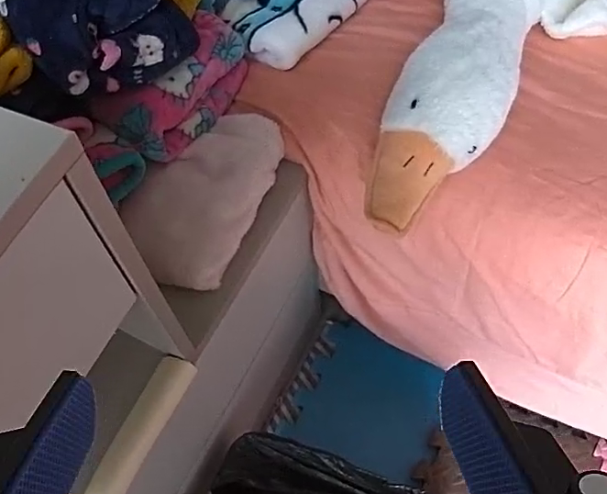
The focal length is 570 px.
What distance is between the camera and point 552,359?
0.731 metres

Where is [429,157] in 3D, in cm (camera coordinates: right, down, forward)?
(13.3, -9.3, 58.0)

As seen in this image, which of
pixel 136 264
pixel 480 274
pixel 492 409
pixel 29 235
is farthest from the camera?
pixel 480 274

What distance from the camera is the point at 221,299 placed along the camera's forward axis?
2.004 ft

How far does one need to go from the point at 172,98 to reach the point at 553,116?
46.7 centimetres

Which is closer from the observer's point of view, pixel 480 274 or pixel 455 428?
pixel 455 428

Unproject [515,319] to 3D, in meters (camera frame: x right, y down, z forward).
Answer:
(0.279, 0.095, 0.702)

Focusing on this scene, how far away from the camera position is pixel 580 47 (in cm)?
73.0

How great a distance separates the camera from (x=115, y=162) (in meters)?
0.568

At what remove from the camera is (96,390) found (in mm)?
568

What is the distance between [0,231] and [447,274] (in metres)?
0.551

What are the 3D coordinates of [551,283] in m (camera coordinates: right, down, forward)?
(0.298, 0.045, 0.631)

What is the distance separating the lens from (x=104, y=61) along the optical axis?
51.3cm

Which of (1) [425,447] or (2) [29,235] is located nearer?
(2) [29,235]

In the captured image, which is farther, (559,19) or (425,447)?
(425,447)

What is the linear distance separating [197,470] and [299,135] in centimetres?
45.1

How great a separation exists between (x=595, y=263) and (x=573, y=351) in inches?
6.33

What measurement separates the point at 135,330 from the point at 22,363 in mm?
197

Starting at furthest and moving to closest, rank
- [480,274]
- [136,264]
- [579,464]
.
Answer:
[579,464] > [480,274] > [136,264]

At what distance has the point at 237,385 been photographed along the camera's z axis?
731 millimetres

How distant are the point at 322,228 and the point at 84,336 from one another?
41.1cm

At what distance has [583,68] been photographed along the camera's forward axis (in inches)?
27.78

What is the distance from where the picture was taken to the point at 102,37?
0.517 meters
